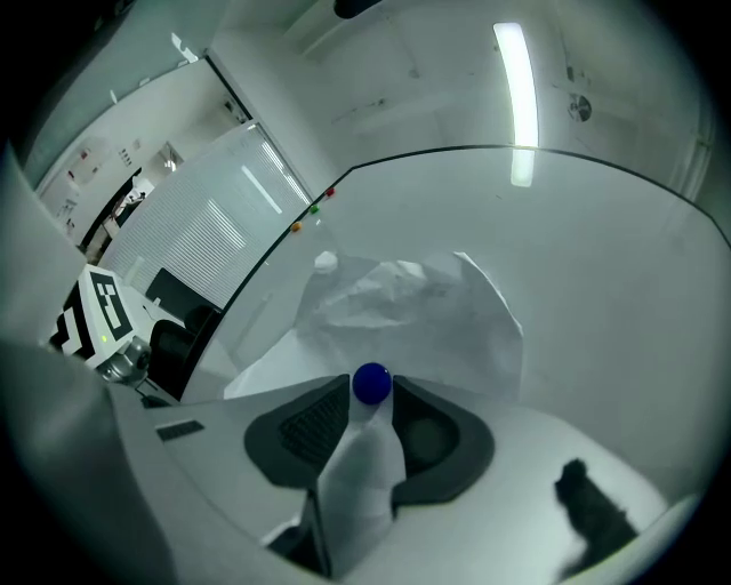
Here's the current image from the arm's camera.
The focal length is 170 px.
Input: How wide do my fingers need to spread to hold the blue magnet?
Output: ~2.8 centimetres.
